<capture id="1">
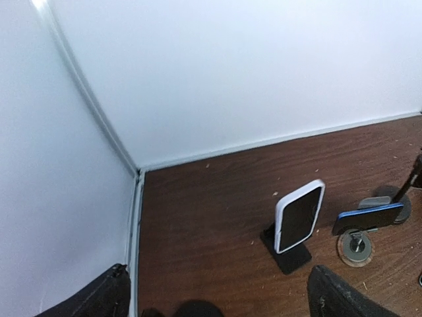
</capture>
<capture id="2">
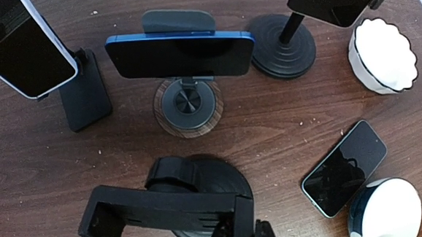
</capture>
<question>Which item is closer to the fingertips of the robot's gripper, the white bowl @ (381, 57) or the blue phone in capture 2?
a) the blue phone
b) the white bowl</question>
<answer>a</answer>
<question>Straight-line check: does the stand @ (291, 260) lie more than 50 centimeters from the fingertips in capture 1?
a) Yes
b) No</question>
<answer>b</answer>
